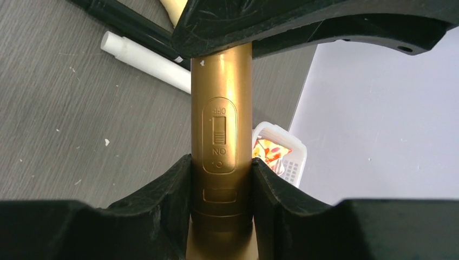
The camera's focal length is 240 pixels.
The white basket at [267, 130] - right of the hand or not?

yep

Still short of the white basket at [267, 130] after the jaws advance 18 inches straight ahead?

nope

